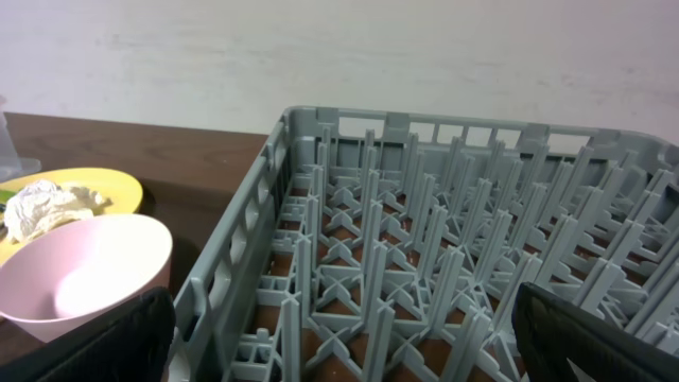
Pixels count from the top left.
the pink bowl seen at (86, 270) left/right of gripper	left
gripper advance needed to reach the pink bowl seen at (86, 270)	17 centimetres
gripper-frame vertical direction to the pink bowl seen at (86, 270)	down
